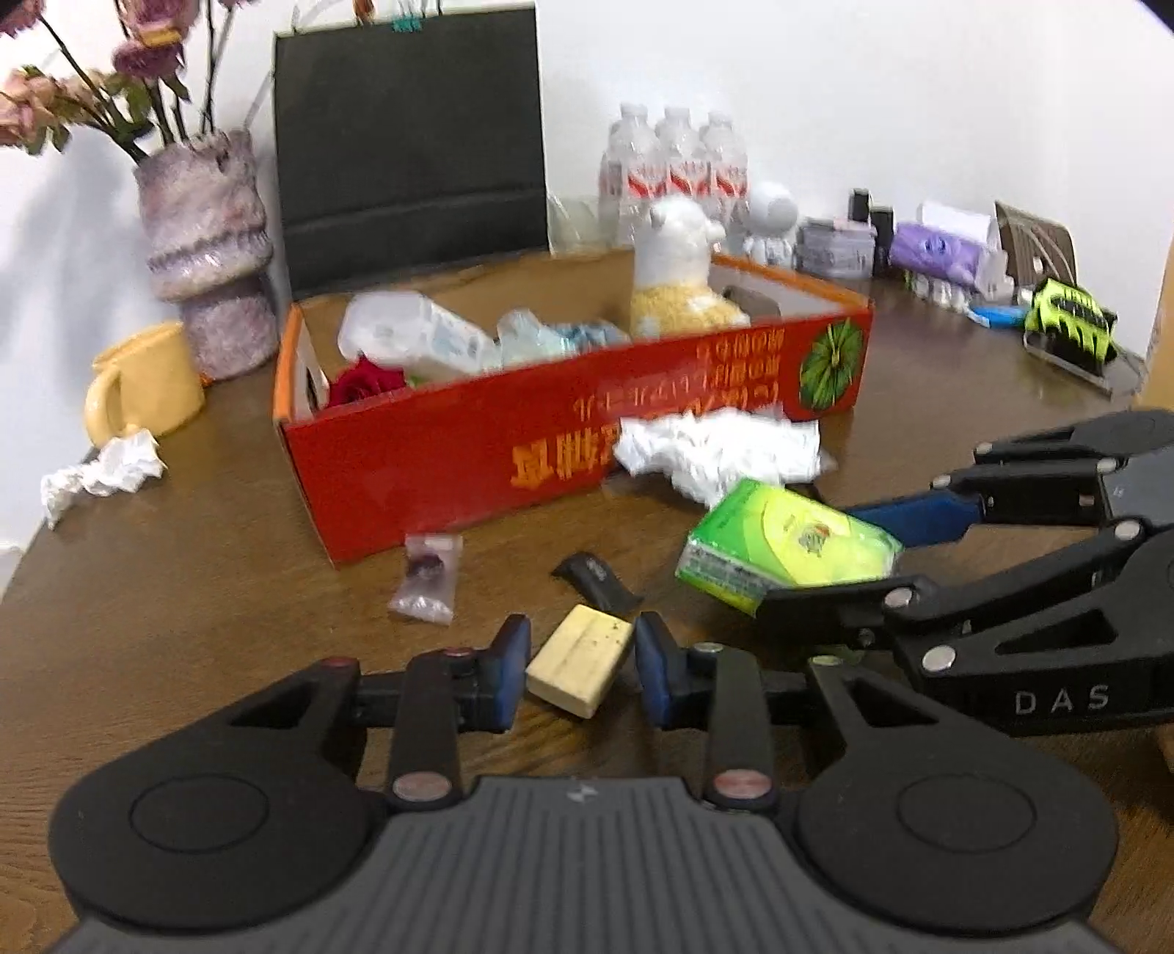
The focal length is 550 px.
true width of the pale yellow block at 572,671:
2.3 cm
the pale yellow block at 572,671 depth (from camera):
15.8 cm
